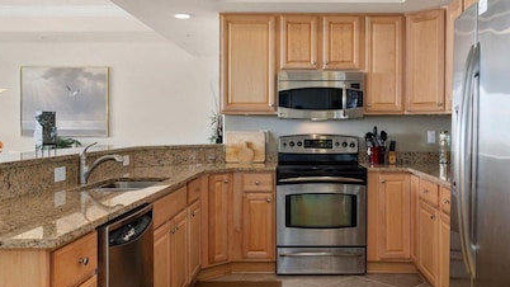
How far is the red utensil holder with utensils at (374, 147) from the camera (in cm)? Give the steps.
Opposite edges: (376, 125), (371, 165)
True size ≈ 37.5 cm
Apparent size = √((376 - 371)² + (165 - 125)²) = 40 px
Focal length ≈ 490 px
Depth = focal length × true size / apparent size = 490 × 37.5 / 40 = 459.4 cm
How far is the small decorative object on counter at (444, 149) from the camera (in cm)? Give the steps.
Opposite edges: (444, 130), (444, 164)
True size ≈ 31.6 cm
Apparent size = 164 - 130 = 34 px
Depth = focal length × true size / apparent size = 490 × 31.6 / 34 = 455.4 cm
